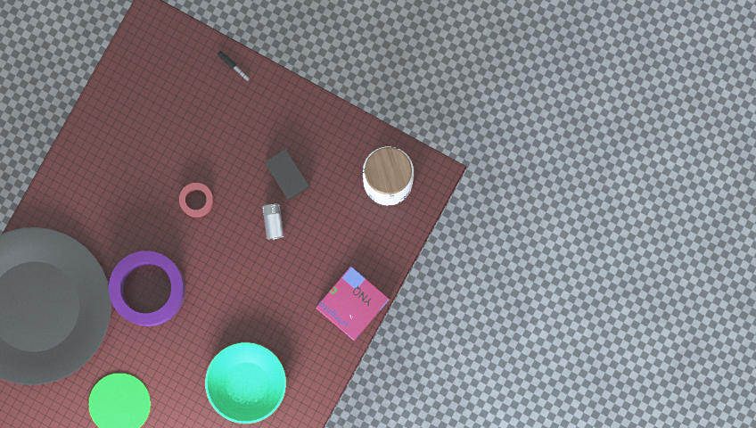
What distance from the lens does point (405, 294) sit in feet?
14.269

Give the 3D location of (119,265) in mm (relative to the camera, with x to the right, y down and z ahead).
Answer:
(-383, 76, 3696)

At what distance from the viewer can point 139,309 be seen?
3738 mm

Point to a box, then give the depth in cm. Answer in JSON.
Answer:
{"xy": [352, 303], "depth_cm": 371.2}

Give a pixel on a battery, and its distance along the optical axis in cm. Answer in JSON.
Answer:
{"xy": [273, 221], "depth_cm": 372.3}

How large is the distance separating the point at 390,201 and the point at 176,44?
1.355 feet

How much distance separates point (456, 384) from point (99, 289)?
2.772 feet

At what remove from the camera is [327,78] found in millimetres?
4383

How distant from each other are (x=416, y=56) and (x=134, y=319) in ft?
3.038

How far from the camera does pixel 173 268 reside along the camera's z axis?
369.6 centimetres

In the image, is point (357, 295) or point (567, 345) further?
point (567, 345)

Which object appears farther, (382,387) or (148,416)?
(382,387)

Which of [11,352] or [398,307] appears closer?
[11,352]

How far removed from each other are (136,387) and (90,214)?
270mm

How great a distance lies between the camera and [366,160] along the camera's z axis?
360.6 cm

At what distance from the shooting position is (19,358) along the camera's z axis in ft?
12.220

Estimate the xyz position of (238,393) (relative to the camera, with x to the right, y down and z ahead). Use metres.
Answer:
(-0.208, 0.268, 3.723)

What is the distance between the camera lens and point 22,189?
4.368 meters

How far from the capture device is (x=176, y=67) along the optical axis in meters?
3.770
